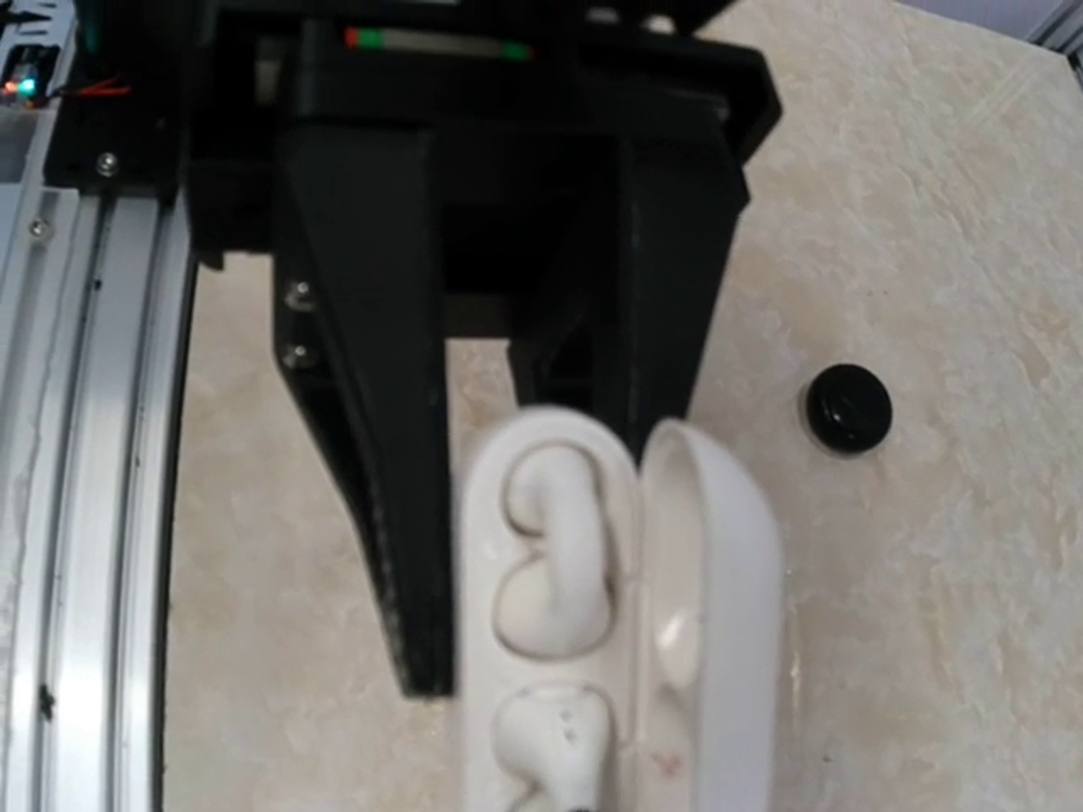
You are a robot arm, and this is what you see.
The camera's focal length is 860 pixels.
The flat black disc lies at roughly 44.2 cm from the camera.
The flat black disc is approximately 4.9 cm in width.
